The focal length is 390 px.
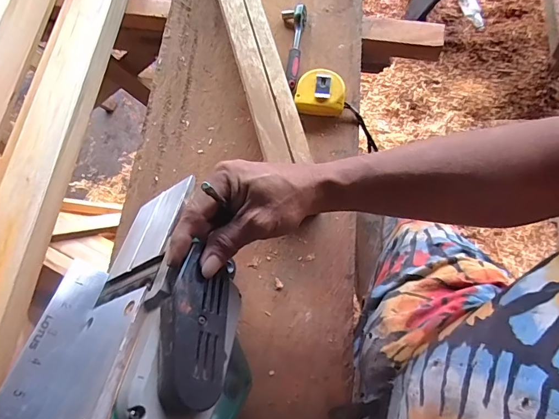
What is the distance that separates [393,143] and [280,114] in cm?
100.5

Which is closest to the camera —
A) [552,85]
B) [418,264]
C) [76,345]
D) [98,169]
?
[76,345]

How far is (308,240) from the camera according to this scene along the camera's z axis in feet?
1.622

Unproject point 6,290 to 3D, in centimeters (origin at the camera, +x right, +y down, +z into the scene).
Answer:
(-34.7, 10.3, 49.5)

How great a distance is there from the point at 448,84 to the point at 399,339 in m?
1.264

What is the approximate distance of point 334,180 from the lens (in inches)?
13.63

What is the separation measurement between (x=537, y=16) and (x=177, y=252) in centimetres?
171.9

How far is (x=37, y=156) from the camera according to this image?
561 mm

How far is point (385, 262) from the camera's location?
571 millimetres

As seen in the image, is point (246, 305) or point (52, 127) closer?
point (246, 305)

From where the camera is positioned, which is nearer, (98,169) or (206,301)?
(206,301)

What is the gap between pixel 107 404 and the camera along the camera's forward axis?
0.890 feet

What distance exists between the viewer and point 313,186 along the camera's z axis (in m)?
0.343

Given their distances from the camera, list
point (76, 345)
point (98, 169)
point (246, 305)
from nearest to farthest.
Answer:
point (76, 345), point (246, 305), point (98, 169)

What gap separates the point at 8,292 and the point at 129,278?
246mm

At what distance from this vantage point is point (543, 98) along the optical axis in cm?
134.3

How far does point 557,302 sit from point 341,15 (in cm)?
50.2

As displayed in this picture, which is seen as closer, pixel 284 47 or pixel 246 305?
pixel 246 305

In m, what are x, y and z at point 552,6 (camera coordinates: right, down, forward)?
(0.979, -0.730, 1.372)

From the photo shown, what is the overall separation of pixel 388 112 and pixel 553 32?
577mm

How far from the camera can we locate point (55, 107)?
58.4 centimetres

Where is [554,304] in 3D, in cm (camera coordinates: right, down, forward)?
(21.5, 7.4, 30.5)

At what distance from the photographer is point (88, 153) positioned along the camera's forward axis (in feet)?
5.046
